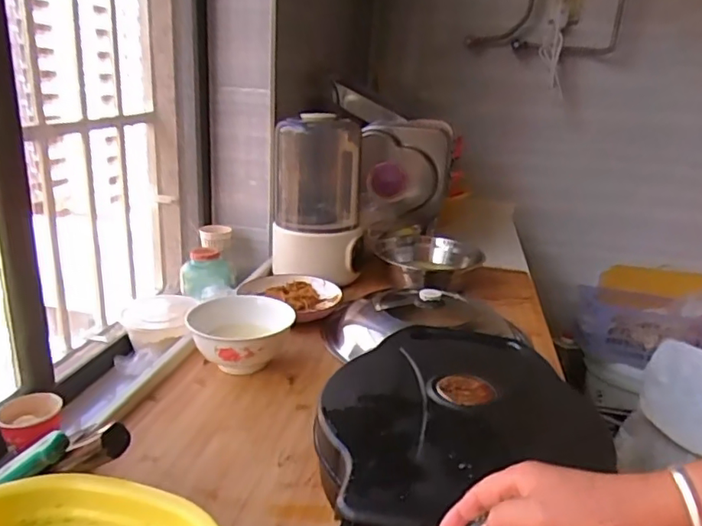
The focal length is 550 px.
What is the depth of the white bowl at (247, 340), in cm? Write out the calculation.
Edges: (184, 321), (295, 321)
Actual size ≈ 16.2 cm
Apparent size = 295 - 184 = 111 px
Depth = focal length * actual size / apparent size = 550 * 16.2 / 111 = 80.3 cm
